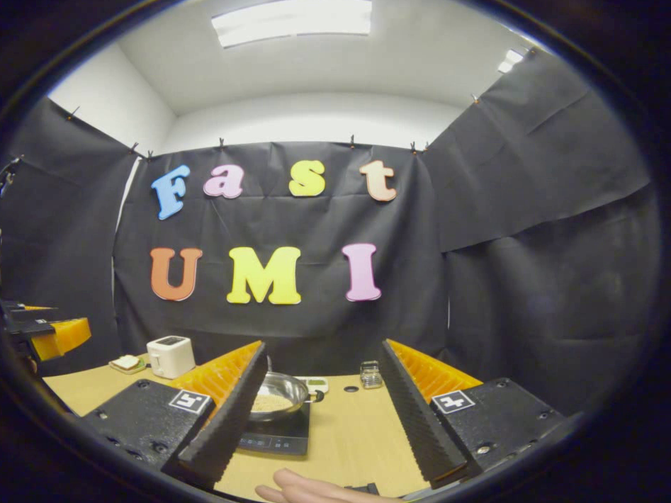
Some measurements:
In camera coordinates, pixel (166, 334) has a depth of 87.8 cm.
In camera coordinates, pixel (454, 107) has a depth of 236.7 cm.
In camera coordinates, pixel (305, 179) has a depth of 125.2 cm.
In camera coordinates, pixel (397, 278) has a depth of 107.9 cm.
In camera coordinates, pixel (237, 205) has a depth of 115.8 cm.
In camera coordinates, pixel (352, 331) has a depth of 100.2 cm.
